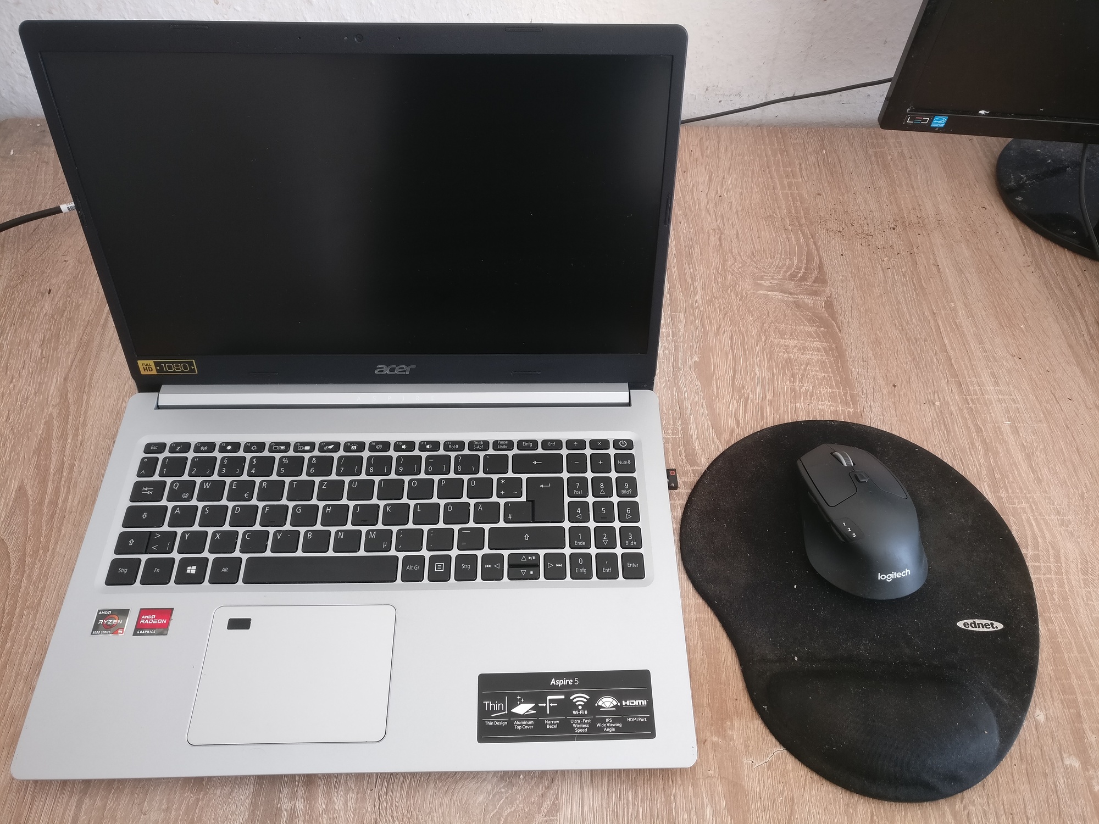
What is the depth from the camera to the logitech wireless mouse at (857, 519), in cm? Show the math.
Opposite edges: (862, 449), (862, 596)
Real span parallel to the image plane ≈ 9.2 cm
Span in pixels = 596 - 449 = 147 px
Focal length ≈ 890 px
Distance = focal length × real span / span in pixels = 890 × 9.2 / 147 = 55.7 cm
